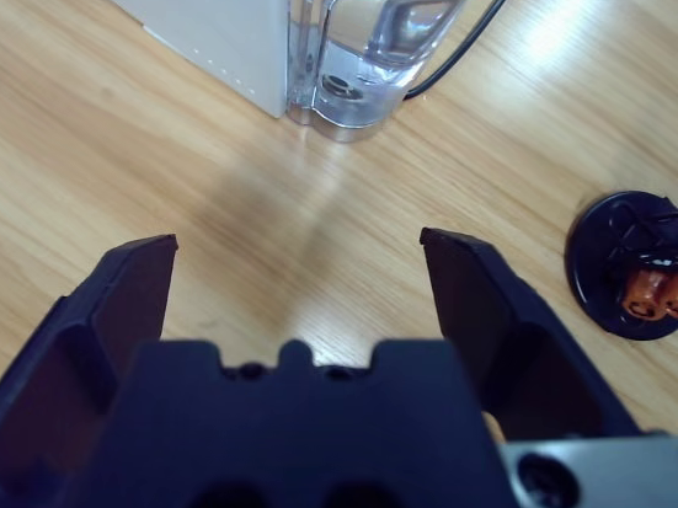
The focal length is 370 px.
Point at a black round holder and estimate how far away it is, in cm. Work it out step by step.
Location: (628, 262)
Edge pixels: (621, 192), (621, 335)
Span in the image = 335 - 192 = 143 px
Real span ≈ 10.4 cm
Depth = focal length · real span / span in the image = 370 · 10.4 / 143 = 26.9 cm
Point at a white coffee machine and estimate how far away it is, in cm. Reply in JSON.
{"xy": [211, 4], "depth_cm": 18.8}
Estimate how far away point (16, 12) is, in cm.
27.2
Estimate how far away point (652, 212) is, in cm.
26.5
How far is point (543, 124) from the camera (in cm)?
27.9
